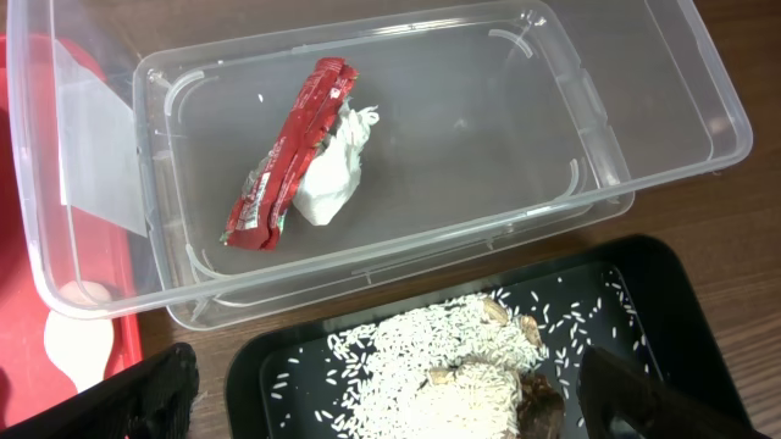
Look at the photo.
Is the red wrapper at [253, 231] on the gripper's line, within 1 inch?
no
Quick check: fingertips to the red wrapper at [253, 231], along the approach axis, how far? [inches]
4.5 inches ahead.
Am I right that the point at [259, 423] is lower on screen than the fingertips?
Yes.
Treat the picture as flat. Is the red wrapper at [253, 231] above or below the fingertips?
The red wrapper at [253, 231] appears above the fingertips in the picture.
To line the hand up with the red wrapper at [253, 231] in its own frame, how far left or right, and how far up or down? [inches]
Move the gripper 2.8 inches left and 0.8 inches down.
